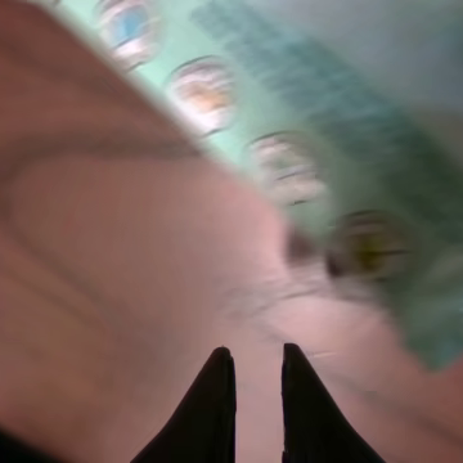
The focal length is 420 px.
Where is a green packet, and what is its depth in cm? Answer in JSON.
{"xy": [326, 98], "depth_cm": 8.8}
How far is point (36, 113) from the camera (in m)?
0.119
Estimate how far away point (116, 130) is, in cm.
11.1
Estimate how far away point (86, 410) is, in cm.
18.5
